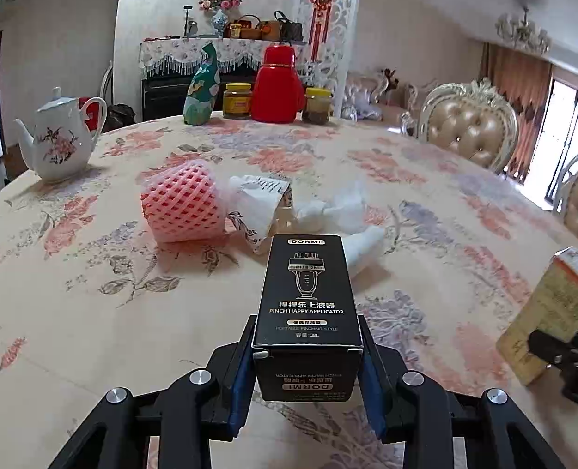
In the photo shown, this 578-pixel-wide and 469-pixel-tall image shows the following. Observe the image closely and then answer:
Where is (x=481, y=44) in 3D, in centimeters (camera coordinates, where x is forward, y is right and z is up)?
(367.1, 364.6, 387.3)

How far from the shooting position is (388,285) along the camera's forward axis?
0.244 m

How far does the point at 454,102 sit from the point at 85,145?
1479 mm

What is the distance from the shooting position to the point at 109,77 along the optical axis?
1.921 m

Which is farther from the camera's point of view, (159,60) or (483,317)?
(159,60)

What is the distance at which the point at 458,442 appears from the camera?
4.24 inches

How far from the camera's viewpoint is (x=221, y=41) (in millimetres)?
1996

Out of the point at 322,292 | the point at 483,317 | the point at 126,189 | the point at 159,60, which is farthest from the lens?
the point at 159,60

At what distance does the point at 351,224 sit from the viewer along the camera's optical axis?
262mm

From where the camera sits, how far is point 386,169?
1.743 ft

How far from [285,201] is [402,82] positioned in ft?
14.016

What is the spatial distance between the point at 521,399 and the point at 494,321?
0.087 meters

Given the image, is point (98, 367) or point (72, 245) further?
point (72, 245)

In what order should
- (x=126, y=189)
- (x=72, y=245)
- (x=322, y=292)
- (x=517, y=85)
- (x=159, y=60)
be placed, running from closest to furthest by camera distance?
1. (x=322, y=292)
2. (x=72, y=245)
3. (x=126, y=189)
4. (x=159, y=60)
5. (x=517, y=85)

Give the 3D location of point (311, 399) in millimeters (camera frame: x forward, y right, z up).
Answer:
(106, 9, -70)

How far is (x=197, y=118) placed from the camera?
709 mm

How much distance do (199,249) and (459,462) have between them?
0.891 feet

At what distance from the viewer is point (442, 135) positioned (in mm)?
1200

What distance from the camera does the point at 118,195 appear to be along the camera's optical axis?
349 millimetres

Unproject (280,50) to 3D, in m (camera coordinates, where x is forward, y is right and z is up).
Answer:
(0.694, -0.034, 0.529)

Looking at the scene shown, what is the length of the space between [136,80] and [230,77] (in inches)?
33.63

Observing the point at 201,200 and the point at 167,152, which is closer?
the point at 201,200
